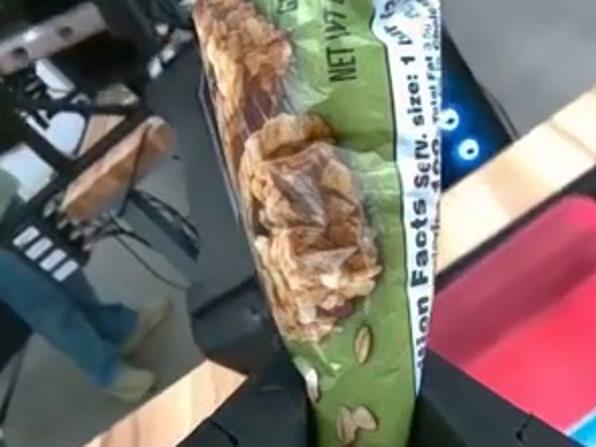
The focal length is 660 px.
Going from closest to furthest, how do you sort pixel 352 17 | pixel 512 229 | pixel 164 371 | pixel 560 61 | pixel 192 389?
pixel 352 17
pixel 512 229
pixel 192 389
pixel 560 61
pixel 164 371

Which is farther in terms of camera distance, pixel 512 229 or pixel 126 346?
pixel 126 346

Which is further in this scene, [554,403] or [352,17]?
[554,403]

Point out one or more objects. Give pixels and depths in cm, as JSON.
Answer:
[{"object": "granola bar", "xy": [324, 162], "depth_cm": 8.6}]

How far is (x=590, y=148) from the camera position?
0.537 m

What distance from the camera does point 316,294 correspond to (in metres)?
0.086

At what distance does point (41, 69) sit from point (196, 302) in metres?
0.222

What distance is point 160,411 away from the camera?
67.0cm

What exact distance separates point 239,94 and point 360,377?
4.1cm

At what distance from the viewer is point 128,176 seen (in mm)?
1479

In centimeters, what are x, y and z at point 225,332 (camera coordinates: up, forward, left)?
(-7.2, 43.1, 4.8)

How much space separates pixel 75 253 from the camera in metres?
1.663

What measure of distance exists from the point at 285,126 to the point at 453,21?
10.056 feet

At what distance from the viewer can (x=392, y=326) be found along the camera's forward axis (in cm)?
8.5

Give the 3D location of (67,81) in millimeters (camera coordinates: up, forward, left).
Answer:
(57, 268, 93)

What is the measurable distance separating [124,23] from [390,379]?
20.4 centimetres

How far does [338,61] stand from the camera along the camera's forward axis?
0.274 feet

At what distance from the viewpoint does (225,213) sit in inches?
18.59
